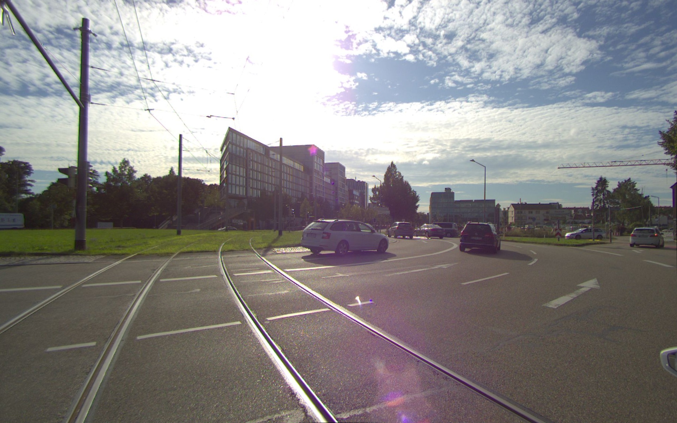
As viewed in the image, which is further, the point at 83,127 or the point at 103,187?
the point at 103,187

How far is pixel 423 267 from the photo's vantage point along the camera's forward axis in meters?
10.5

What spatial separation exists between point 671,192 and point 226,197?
8445 cm

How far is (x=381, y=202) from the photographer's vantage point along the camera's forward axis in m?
76.5

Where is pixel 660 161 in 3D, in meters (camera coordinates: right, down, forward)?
(21.32, -3.35, 23.14)

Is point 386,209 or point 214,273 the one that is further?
point 386,209

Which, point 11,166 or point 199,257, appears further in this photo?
point 11,166

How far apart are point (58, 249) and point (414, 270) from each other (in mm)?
12283

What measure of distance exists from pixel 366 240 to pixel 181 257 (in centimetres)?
736

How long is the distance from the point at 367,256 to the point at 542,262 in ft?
20.2

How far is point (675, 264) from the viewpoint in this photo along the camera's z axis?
489 inches

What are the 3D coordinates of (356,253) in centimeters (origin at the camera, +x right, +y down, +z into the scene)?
(61, 152, 1387)

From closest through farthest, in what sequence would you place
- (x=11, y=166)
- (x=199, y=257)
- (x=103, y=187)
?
(x=199, y=257) → (x=103, y=187) → (x=11, y=166)

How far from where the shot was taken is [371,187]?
7687 centimetres

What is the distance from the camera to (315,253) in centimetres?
1373

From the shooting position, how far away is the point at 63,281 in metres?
7.50

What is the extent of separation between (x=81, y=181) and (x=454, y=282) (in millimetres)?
13819

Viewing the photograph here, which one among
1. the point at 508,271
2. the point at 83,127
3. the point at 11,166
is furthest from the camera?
the point at 11,166

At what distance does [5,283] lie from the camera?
282 inches

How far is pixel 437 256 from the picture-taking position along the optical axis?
1346cm

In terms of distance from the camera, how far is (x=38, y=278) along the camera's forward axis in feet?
25.3

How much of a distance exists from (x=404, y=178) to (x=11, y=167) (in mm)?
84344

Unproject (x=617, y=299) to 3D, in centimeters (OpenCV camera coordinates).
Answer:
(530, 157, 665)
